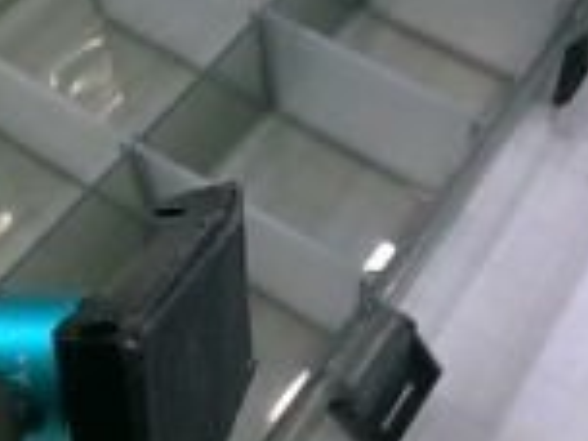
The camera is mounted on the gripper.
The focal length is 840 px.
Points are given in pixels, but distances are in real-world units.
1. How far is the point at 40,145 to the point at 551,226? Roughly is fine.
approximately 14 cm
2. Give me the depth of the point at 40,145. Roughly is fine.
approximately 23 cm
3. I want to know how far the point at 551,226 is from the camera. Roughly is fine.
approximately 22 cm
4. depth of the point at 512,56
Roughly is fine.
approximately 24 cm
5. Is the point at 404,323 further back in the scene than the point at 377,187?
no
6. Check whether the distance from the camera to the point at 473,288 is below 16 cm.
no
